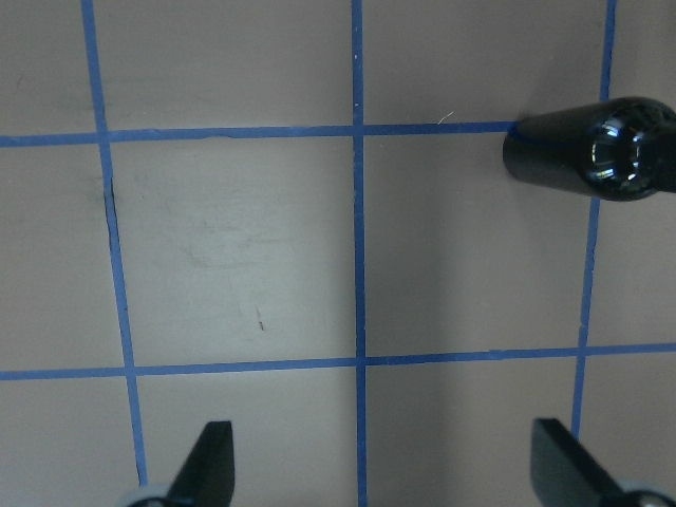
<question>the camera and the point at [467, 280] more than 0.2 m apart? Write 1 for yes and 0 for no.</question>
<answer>1</answer>
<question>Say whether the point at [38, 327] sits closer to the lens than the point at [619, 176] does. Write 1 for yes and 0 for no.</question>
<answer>0</answer>
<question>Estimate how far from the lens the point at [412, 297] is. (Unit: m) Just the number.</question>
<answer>0.509</answer>
